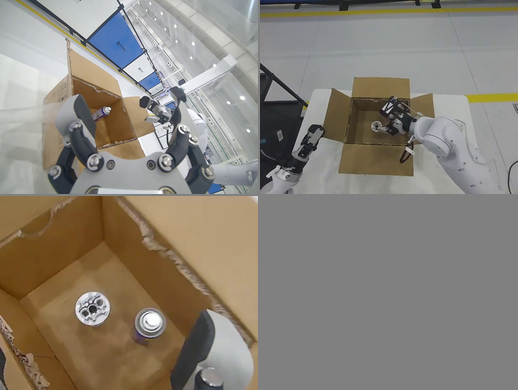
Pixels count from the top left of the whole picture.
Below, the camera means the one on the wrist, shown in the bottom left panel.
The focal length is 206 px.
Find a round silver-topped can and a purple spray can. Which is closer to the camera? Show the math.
Round silver-topped can: pixel (93, 307), depth: about 34.9 cm
Purple spray can: pixel (149, 322), depth: about 28.8 cm
Depths: 28.8 < 34.9
Closer to the camera: purple spray can
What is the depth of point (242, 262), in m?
0.24
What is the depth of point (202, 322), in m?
0.09
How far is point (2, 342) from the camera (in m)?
0.24
